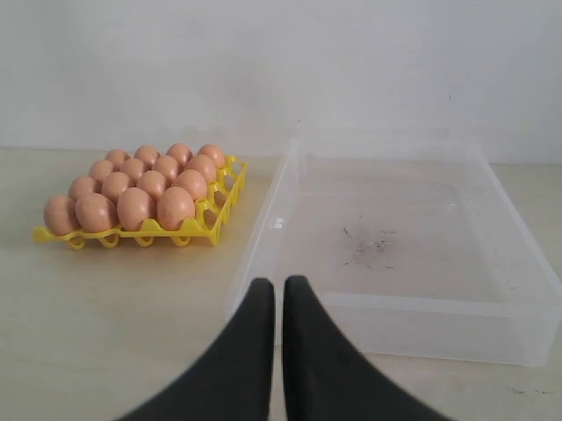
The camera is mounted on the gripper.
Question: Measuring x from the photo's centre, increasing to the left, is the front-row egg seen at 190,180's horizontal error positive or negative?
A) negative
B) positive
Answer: B

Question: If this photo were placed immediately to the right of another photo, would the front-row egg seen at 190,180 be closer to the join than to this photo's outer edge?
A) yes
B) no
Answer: A

